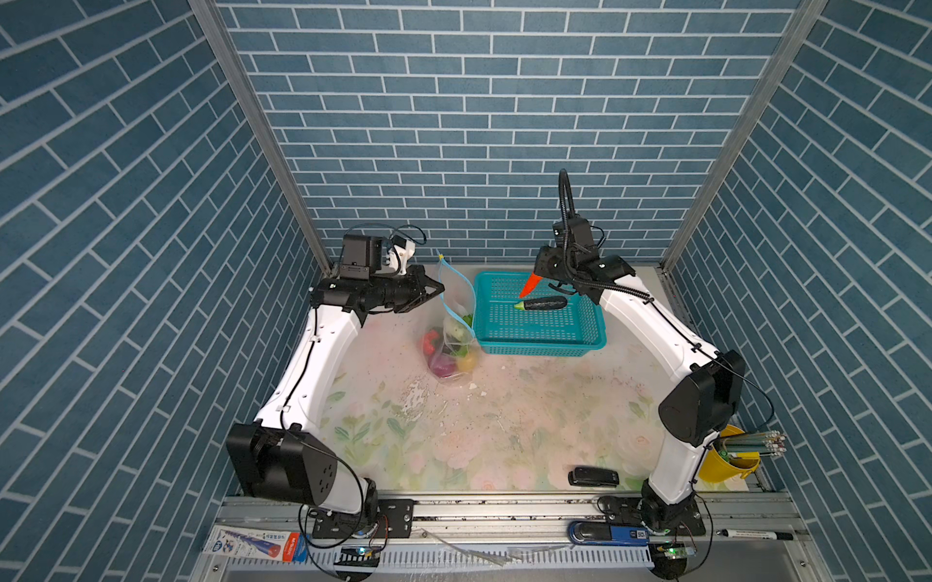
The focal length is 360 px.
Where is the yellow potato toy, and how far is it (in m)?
(469, 361), 0.912 m
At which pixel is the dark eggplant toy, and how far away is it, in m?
(530, 305), 1.084 m
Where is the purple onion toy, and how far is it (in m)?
(442, 365), 0.918 m
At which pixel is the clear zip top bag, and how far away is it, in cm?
(455, 353), 83.8 cm
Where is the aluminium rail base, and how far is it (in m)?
(241, 520), 0.758 m
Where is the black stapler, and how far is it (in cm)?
(582, 476), 77.3 cm
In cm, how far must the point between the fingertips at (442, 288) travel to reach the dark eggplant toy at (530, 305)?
39.6
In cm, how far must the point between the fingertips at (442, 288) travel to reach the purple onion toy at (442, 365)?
24.9
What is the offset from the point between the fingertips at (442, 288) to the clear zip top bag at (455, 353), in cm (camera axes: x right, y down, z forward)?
2.1, 15.2, 7.4
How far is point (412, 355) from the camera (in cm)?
101.2
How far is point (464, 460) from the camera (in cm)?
83.4
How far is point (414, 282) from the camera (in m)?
0.667
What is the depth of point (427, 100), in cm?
85.3
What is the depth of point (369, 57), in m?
0.790
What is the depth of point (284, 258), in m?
1.018
